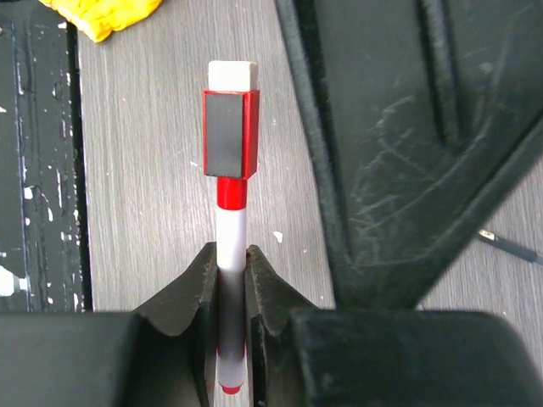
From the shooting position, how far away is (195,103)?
0.35 meters

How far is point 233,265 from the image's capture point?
0.366 ft

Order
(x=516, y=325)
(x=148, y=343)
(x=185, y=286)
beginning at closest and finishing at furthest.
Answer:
(x=148, y=343) < (x=185, y=286) < (x=516, y=325)

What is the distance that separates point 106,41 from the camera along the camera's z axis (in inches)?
14.18

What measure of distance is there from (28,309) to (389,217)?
407mm

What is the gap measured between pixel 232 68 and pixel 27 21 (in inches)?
15.70

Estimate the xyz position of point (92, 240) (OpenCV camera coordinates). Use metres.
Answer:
(-0.182, 0.037, 0.355)

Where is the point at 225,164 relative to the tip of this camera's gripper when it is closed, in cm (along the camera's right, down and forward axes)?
(0.4, -3.0, -4.9)

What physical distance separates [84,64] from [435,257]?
0.40 metres

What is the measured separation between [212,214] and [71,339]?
320 millimetres

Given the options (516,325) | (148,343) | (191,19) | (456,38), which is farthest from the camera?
(191,19)

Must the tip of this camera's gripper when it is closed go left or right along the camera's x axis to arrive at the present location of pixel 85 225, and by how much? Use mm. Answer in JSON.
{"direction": "left", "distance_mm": 173}

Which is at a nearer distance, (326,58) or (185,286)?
(326,58)

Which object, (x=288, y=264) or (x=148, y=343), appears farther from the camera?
(x=288, y=264)

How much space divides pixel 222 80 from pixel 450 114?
55mm

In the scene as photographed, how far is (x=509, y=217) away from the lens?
331mm

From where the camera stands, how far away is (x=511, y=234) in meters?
0.33

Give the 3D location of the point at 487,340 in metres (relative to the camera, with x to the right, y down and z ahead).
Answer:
(0.019, 0.012, 0.034)

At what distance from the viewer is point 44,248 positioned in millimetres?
357

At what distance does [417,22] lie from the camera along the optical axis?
66mm

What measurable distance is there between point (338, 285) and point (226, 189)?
45 millimetres

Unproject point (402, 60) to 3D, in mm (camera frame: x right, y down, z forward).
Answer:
(23, -25, 67)

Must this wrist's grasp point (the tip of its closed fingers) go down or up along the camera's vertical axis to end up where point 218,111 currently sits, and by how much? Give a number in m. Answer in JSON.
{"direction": "up", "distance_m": 0.044}

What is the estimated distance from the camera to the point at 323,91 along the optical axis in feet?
0.23

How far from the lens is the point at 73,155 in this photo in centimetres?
35.8

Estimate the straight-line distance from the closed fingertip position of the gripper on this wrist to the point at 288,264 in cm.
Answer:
20.0
